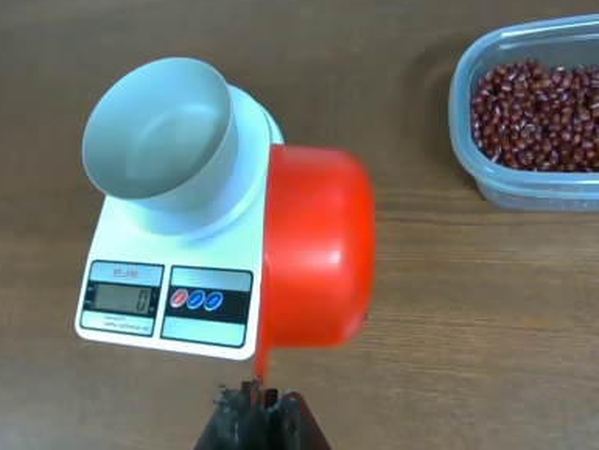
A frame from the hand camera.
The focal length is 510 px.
depth margin the spot at pixel (128, 299) over the spot at pixel (570, 186): 4 inches
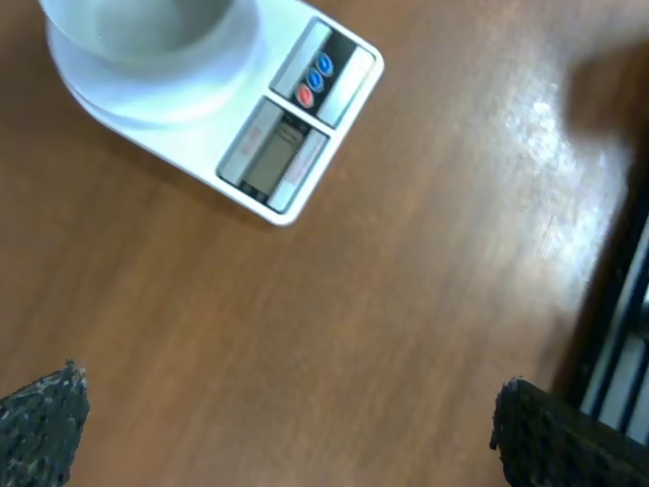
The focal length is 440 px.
depth margin the spot at pixel (492, 150) over the spot at pixel (509, 410): 10 inches
